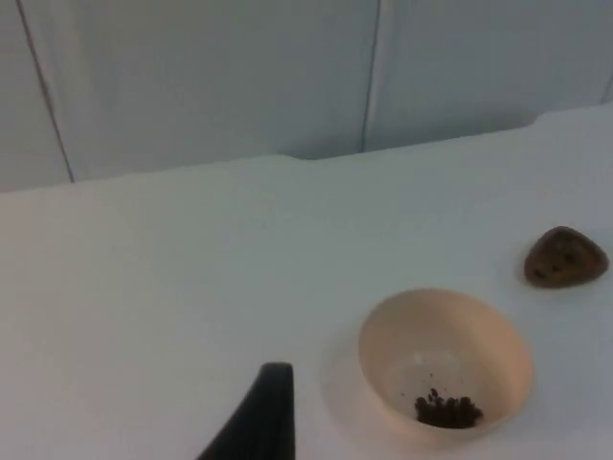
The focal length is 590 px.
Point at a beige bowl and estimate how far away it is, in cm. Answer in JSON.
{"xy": [412, 335], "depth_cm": 55.3}
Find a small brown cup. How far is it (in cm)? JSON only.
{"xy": [565, 257], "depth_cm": 64.5}
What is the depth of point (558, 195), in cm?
76.3
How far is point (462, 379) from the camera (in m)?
0.549
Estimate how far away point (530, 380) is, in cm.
47.2
